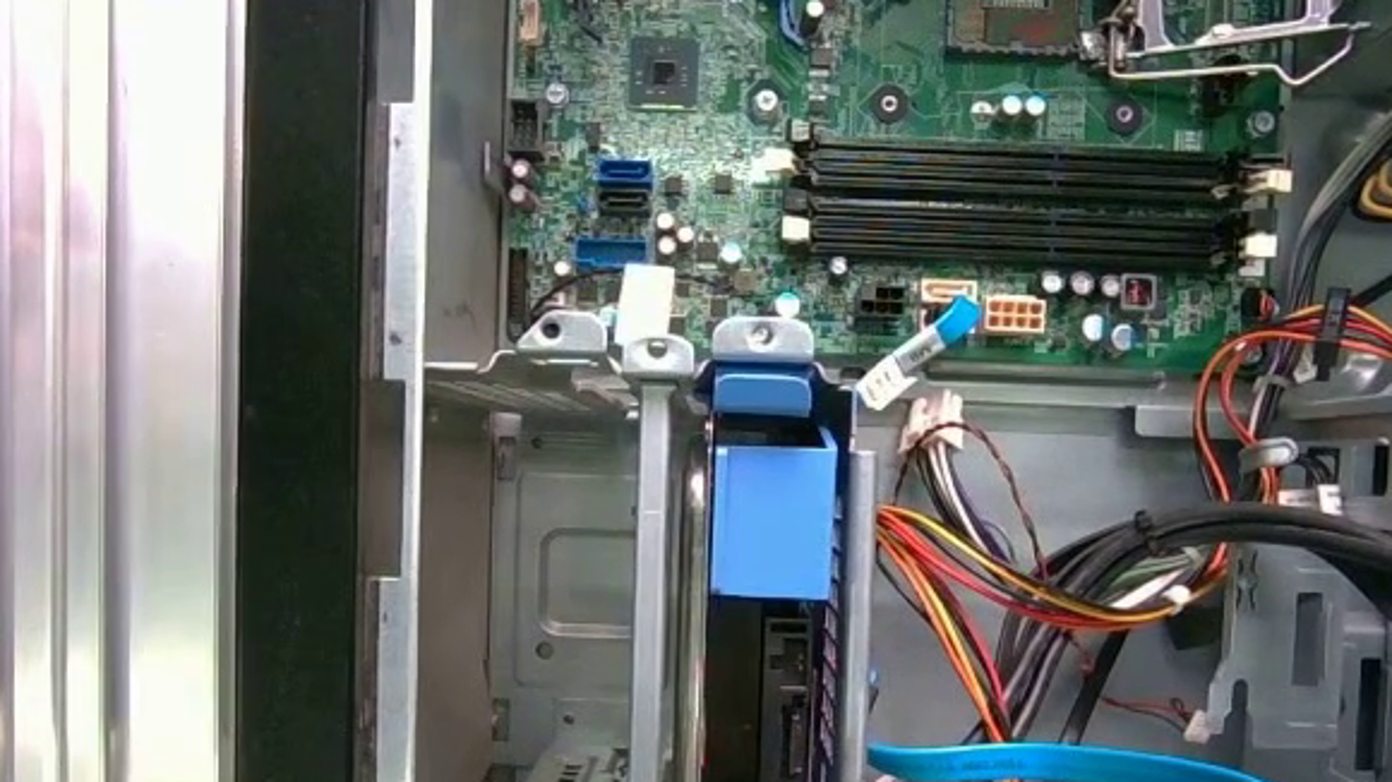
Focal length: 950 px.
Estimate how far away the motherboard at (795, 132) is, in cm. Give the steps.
True size ≈ 24.1 cm
Endpoints: (510, 125), (1278, 145)
Size in pixels = √((1278 − 510)² + (145 − 125)²) = 768 px
Depth = focal length × true size ÷ size in pixels = 950 × 24.1 ÷ 768 = 29.8 cm
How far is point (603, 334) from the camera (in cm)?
16.0
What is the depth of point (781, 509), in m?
0.163
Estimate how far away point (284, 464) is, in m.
0.146
